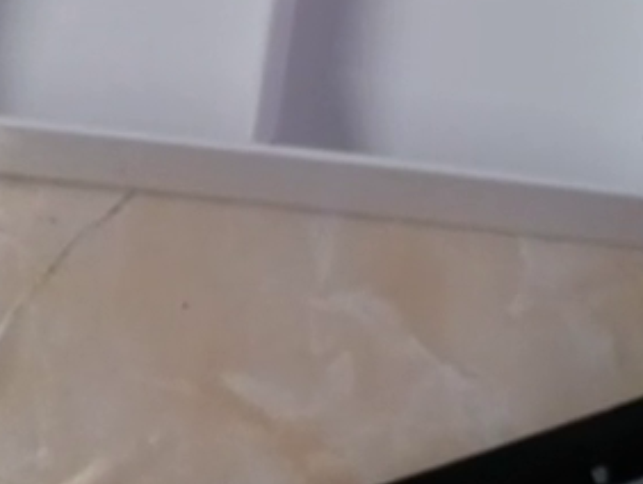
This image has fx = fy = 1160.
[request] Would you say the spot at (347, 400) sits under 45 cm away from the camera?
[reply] Yes.
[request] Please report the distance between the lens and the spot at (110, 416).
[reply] 23.2 cm.
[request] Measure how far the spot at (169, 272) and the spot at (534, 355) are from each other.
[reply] 7.6 cm.
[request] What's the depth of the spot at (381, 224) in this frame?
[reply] 23.9 cm.
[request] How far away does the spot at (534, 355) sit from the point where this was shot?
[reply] 23.0 cm.
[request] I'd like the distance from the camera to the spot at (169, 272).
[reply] 23.9 cm.
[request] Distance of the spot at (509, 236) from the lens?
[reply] 23.7 cm.
